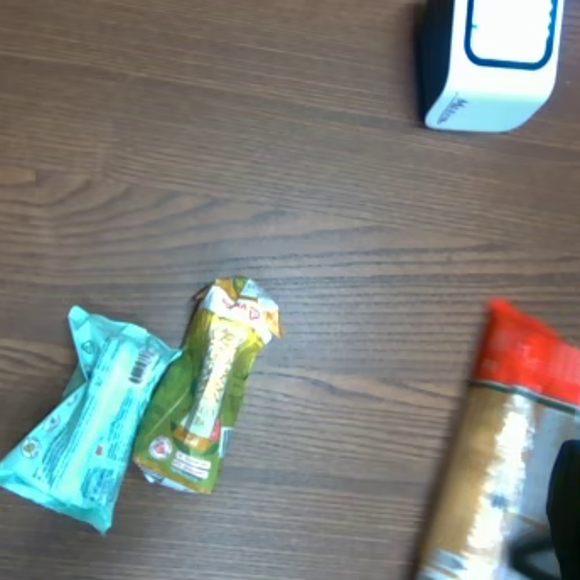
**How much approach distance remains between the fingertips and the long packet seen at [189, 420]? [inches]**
Around 7.9in to go.

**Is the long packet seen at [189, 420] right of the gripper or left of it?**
Left, judging by the image.

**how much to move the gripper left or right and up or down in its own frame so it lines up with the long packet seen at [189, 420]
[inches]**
The gripper should go 1.6in to the left and 6.4in down.

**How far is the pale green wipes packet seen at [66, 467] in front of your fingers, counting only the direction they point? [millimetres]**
179mm ahead.

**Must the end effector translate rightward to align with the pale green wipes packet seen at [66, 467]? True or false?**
False.

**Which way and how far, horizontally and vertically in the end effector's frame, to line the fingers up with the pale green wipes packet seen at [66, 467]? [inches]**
It's 4.5in to the left and 7.1in down.

